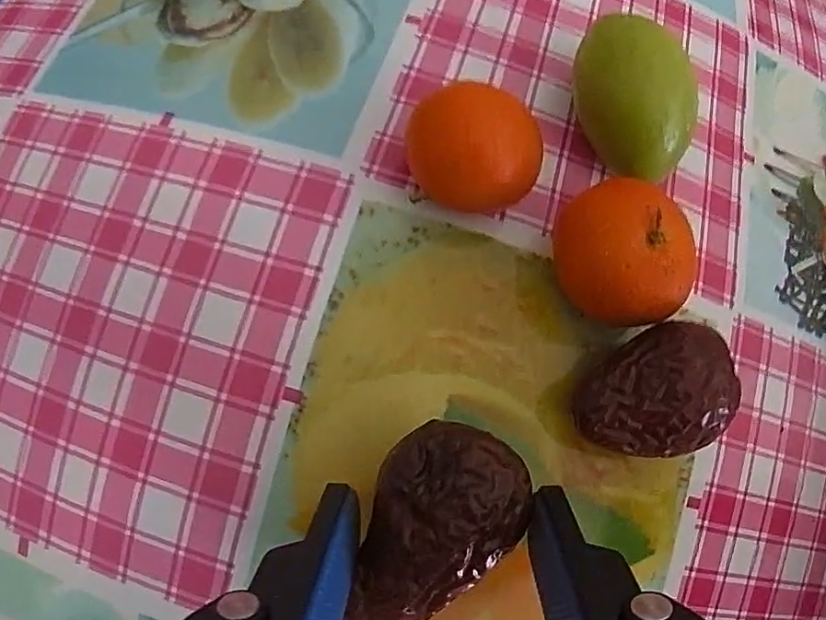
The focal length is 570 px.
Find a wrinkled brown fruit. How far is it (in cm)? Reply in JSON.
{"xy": [450, 506], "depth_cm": 10.8}
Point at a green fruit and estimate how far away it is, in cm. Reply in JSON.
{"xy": [634, 90], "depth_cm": 13.6}
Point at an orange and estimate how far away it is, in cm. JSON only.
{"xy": [475, 144], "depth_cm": 12.8}
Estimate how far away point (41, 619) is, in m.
0.116
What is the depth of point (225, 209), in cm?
14.3
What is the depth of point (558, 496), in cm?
11.1
